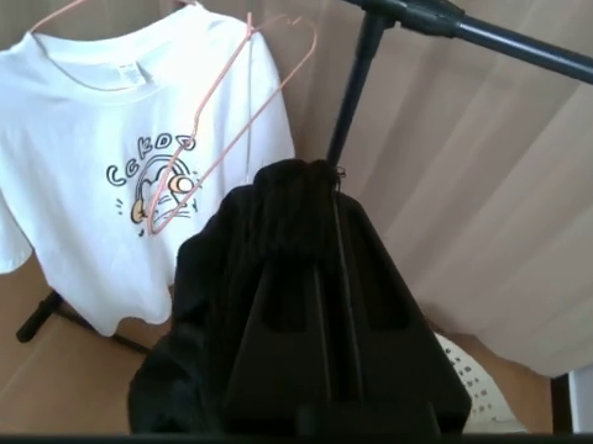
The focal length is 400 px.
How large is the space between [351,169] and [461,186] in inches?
11.15

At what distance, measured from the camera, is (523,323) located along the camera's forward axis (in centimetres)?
128.2

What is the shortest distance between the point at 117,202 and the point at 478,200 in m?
0.802

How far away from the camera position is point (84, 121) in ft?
1.878

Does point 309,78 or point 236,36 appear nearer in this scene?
point 236,36

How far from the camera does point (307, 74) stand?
0.944 metres

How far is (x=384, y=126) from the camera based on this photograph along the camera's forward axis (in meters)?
0.990

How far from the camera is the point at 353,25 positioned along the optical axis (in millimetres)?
773

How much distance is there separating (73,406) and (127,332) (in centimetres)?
25.6

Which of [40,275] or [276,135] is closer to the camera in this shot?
[276,135]

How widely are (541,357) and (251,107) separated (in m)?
1.322

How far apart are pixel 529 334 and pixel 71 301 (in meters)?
1.333

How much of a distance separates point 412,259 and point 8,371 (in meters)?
1.272

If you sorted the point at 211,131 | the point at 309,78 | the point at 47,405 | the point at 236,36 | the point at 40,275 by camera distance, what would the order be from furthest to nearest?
1. the point at 40,275
2. the point at 47,405
3. the point at 309,78
4. the point at 211,131
5. the point at 236,36

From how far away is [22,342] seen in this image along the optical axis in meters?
1.262

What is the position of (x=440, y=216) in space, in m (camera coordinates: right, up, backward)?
(0.387, 0.014, -1.088)

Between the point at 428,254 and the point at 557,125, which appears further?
the point at 428,254

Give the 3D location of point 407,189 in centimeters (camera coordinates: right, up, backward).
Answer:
(27.9, 8.1, -101.9)

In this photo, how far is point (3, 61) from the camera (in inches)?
18.37

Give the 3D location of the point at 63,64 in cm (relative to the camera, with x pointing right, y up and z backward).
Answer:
(-29.3, 19.9, -50.7)

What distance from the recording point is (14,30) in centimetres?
111.4

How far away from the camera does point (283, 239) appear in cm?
9.4

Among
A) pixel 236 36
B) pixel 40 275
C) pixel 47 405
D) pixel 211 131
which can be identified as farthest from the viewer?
pixel 40 275
